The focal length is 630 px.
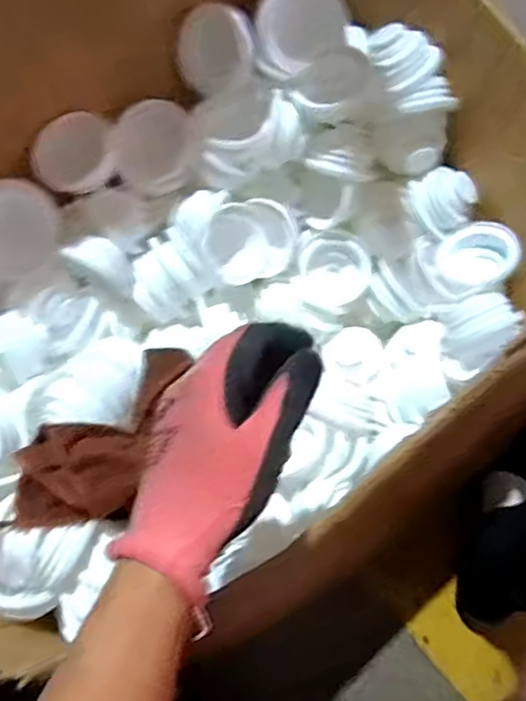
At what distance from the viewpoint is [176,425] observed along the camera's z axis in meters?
0.294

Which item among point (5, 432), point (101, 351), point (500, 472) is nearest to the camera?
point (5, 432)

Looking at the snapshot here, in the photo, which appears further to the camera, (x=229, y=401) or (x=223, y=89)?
(x=223, y=89)

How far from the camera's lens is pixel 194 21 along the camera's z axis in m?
0.563

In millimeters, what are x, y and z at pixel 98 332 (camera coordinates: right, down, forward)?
(-151, -16, 578)

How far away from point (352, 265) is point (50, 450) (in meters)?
0.352

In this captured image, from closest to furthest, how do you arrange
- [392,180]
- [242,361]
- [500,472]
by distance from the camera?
[242,361]
[392,180]
[500,472]

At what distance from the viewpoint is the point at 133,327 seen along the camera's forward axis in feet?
1.962

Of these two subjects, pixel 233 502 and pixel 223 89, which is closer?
pixel 233 502

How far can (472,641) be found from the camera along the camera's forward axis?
71.2cm

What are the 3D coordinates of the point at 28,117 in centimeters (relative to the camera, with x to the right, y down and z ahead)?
(-22.6, -22.3, 62.0)

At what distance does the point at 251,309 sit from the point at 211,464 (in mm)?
352

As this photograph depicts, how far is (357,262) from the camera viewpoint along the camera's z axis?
2.091 feet

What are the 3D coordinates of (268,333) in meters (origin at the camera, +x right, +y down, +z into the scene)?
(0.003, -0.009, 0.331)

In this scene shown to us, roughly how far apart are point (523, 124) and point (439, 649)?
1.863 feet

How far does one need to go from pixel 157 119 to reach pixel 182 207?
0.080 meters

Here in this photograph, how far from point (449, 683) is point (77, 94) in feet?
2.464

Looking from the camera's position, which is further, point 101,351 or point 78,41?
point 78,41

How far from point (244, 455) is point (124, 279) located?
0.324 m

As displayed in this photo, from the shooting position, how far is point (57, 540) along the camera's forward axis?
480 mm

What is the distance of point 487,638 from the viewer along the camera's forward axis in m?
0.709

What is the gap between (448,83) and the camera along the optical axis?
0.575 meters

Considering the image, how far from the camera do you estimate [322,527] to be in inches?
15.54
